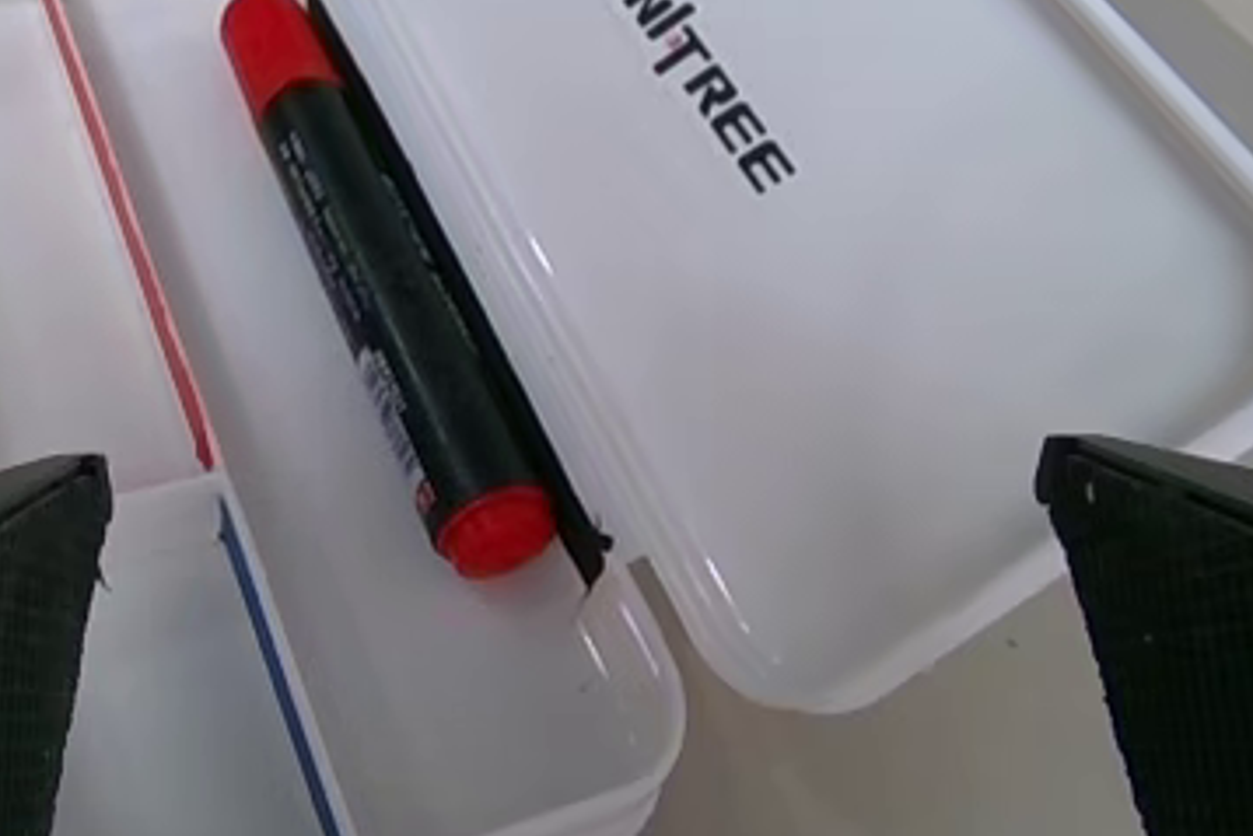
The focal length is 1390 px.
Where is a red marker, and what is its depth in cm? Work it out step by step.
Location: (379, 320)
Edge pixels: (334, 303), (425, 258)
Apparent size = sqrt((425 - 334)^2 + (303 - 258)^2) = 102 px
Real size ≈ 1.5 cm
Distance = focal length * real size / apparent size = 1390 * 1.5 / 102 = 20.4 cm
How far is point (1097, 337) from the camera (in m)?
0.15
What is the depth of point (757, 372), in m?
0.18
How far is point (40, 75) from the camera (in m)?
0.25
